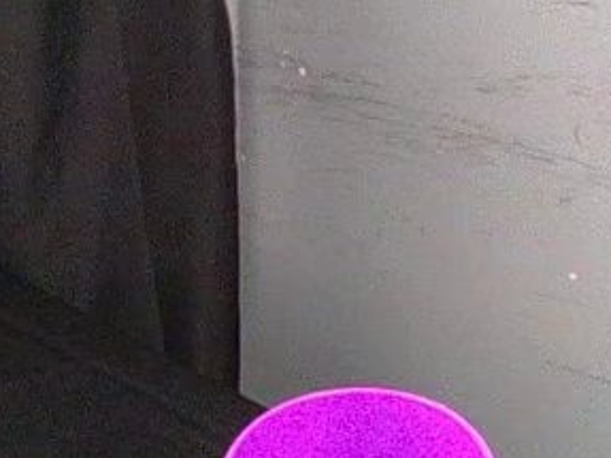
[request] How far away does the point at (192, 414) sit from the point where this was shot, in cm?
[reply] 59.1 cm.
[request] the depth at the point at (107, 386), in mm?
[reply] 622 mm.
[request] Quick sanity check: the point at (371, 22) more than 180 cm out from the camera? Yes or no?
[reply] No.
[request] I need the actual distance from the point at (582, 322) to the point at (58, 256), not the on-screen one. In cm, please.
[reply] 56.3 cm.
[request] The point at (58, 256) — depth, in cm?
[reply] 94.6 cm.
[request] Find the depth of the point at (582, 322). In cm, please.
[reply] 74.8 cm.
